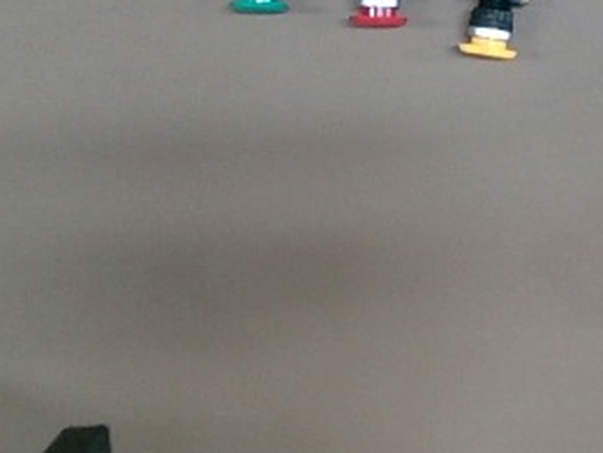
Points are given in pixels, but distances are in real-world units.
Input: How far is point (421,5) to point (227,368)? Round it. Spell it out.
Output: Twelve inches.
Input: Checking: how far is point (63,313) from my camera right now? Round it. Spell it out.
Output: Twenty-seven inches.
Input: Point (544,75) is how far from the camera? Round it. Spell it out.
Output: Twenty-three inches.
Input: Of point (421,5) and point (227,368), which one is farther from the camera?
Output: Point (227,368).
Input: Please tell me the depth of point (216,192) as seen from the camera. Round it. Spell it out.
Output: Twenty-six inches.
